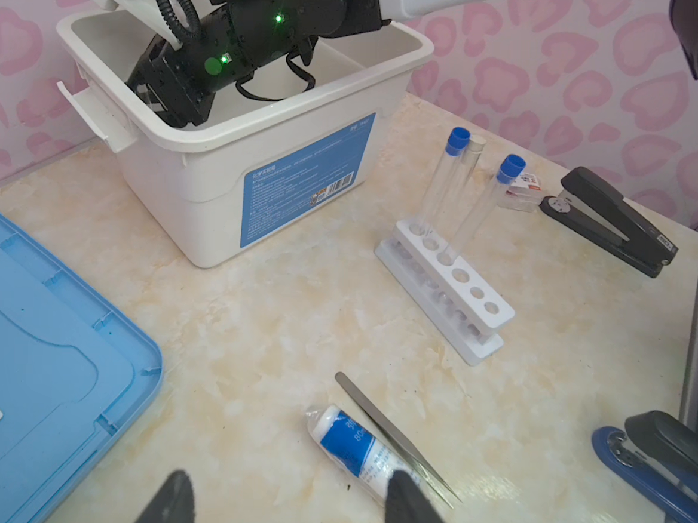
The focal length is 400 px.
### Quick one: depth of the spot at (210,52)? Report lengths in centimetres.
About 34.0 cm.

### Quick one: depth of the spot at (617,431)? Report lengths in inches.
15.8 in or so.

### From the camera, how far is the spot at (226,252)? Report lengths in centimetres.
Roughly 41.2 cm from the viewpoint.

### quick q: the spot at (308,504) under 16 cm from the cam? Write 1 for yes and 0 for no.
0

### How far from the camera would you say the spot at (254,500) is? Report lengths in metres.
0.297 m from the camera.

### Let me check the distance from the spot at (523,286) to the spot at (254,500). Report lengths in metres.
They're about 0.368 m apart.

